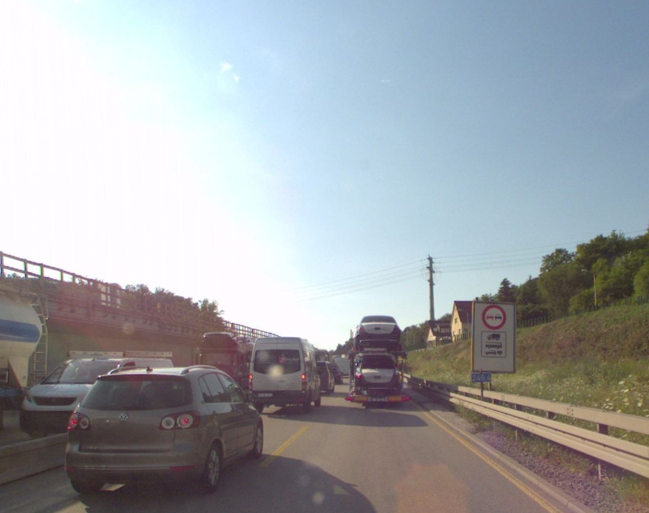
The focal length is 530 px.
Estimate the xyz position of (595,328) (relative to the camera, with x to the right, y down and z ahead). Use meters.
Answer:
(21.83, 5.63, 40.79)

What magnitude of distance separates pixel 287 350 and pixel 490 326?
6.56 m

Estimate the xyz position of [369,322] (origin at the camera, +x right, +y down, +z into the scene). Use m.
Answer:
(1.83, 2.60, 20.52)

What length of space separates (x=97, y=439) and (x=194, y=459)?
998mm

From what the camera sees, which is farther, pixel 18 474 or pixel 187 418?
pixel 18 474

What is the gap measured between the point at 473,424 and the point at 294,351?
6.72 metres

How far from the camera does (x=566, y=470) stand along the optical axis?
275 inches

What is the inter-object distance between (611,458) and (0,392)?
530 inches

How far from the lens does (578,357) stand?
3570cm

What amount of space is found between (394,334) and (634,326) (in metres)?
22.0

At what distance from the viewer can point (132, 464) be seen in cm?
534

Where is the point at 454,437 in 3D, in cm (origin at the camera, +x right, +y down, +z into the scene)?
(284, 386, 1086)

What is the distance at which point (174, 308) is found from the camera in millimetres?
42813

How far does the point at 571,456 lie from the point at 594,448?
173 cm

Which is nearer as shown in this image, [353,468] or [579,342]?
[353,468]

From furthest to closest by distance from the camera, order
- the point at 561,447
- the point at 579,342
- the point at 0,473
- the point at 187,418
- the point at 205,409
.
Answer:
1. the point at 579,342
2. the point at 561,447
3. the point at 0,473
4. the point at 205,409
5. the point at 187,418

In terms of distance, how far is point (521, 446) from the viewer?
927 centimetres

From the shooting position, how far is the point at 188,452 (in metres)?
5.61

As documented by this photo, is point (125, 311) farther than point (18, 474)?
Yes

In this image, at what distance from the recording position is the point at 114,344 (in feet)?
115

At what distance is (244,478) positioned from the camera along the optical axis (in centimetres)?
706

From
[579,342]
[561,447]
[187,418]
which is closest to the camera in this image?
[187,418]

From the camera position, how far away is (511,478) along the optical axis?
6.59 meters
